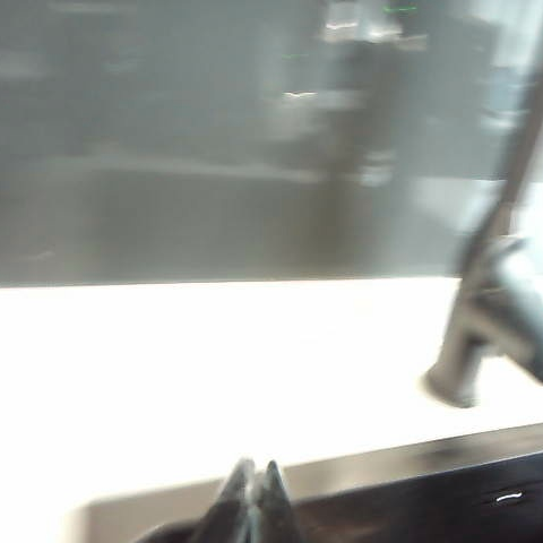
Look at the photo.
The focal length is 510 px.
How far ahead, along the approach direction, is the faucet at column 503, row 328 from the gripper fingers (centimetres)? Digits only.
18.2
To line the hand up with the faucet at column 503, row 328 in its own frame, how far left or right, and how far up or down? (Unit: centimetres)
12.0 right, 9.3 down
